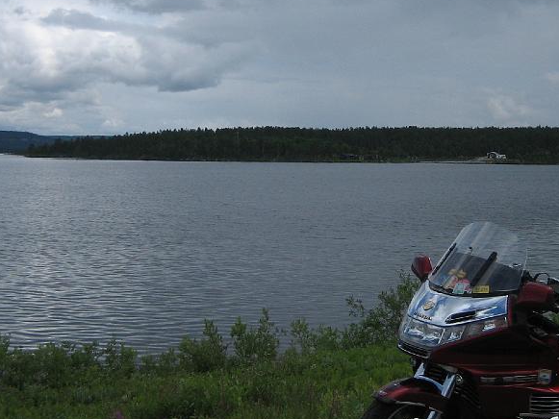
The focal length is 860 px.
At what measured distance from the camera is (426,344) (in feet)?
18.2

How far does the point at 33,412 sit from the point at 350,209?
47513 mm

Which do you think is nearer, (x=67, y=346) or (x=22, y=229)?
(x=67, y=346)

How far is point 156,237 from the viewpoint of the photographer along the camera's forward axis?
3982 centimetres

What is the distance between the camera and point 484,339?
5538mm

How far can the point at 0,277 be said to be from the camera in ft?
89.3

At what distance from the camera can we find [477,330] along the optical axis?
18.0ft

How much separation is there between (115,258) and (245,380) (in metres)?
22.9

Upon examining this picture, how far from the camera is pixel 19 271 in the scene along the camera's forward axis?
2850cm

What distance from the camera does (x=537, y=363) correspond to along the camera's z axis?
5803 millimetres

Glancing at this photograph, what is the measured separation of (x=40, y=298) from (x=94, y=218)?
2943 centimetres

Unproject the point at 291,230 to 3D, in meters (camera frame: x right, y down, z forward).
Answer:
(0.58, 1.01, 42.19)

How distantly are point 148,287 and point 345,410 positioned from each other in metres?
17.4

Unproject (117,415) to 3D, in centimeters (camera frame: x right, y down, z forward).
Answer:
(-146, 187, 797)

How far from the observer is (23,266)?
29721 millimetres

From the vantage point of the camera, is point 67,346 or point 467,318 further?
point 67,346

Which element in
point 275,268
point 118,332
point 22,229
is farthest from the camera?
point 22,229

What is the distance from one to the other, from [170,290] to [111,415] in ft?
50.5

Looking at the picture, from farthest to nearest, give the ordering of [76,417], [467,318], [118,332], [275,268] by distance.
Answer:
1. [275,268]
2. [118,332]
3. [76,417]
4. [467,318]

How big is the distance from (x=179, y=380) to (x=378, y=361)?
2.74 metres

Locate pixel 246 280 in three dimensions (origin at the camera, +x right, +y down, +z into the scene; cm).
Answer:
(-96, 210, 2580)

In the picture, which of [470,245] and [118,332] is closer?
[470,245]

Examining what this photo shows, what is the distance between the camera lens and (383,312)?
631 inches
